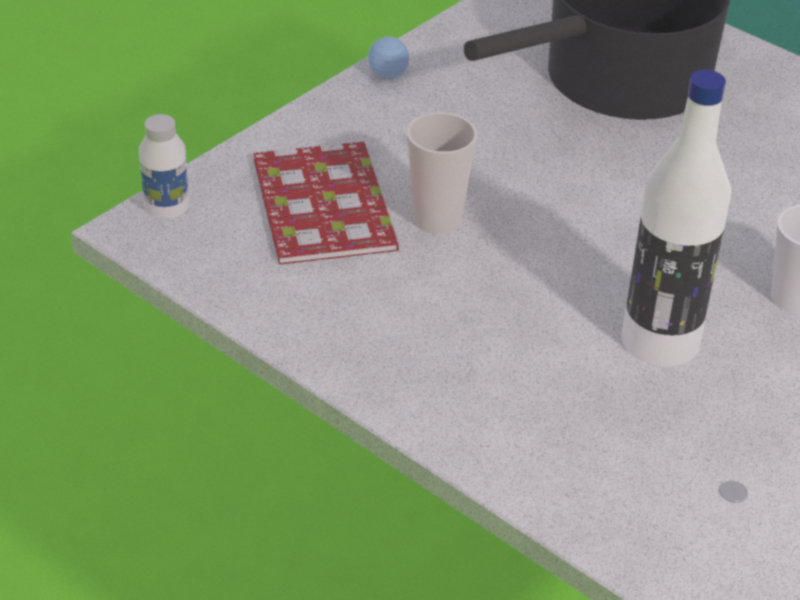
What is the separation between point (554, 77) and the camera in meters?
1.903

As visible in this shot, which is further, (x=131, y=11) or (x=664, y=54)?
(x=131, y=11)

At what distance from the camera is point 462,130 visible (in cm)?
166.7

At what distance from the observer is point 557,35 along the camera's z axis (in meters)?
1.780

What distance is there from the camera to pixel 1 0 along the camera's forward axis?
10.649 feet

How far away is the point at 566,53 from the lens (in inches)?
73.08

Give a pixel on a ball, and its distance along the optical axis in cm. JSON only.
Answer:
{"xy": [388, 57], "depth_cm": 187.5}

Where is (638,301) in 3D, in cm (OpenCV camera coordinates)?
(22.2, 0.1, 152.6)

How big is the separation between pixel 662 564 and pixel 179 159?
64.4 centimetres

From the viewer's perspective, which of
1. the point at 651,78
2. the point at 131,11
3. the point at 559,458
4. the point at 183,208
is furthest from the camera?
the point at 131,11

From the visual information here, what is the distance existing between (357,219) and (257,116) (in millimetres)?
1320

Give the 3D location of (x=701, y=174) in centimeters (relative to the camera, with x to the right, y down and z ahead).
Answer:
(26.2, -10.9, 142.3)

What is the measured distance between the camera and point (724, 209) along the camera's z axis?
57.05 inches

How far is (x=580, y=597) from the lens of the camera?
217.4 centimetres

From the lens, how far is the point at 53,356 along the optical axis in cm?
249.0

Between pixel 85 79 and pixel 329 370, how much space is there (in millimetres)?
1664

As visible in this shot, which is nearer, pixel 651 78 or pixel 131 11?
pixel 651 78

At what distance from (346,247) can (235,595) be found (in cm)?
68.7

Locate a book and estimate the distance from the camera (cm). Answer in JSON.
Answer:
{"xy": [324, 203], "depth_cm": 171.5}
